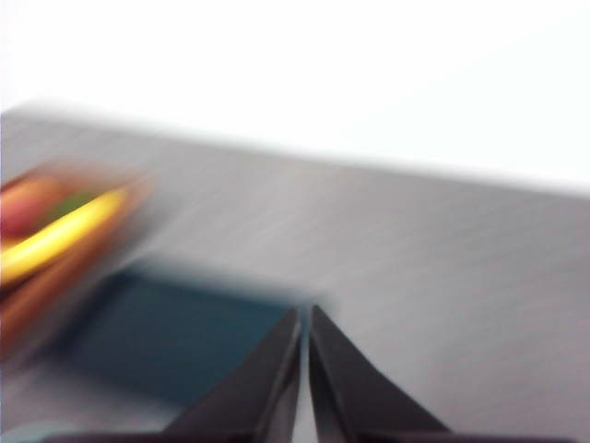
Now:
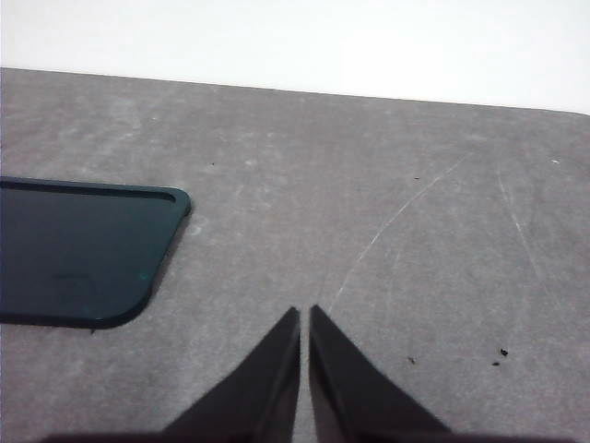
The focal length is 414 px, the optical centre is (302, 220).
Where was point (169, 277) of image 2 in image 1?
hidden
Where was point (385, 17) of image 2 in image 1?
[526, 109]
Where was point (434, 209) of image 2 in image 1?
[547, 343]
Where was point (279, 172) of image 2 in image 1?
[405, 277]
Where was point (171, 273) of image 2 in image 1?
hidden
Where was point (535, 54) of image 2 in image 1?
out of view
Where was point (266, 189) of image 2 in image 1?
[393, 298]
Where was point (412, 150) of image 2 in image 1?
[535, 258]
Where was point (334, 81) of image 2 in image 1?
[465, 159]
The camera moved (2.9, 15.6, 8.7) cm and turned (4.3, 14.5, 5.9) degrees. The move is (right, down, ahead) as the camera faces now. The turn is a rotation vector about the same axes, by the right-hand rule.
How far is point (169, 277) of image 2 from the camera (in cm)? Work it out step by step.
Same point in image 1: hidden, so can't triangulate
Estimated depth ≈ 30.0 cm
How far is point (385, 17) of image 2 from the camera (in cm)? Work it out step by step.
Same point in image 1: (526, 109)
Lens distortion: small
With the camera's turn undone = (526, 109) rotated by (-4.3, -14.5, -5.9) degrees = (393, 135)
Parallax in y = 135 − 17 = 118 px
Pixels from centre = 135 − 220 = -85 px
Depth = (focal length × move down − pixels from centre × move ahead) / parallax = (414 × 15.6 − (-85) × 8.7) / 118 = (6458.4 − (-739.5)) / 118 = 7197.9 / 118 = 61.0 cm
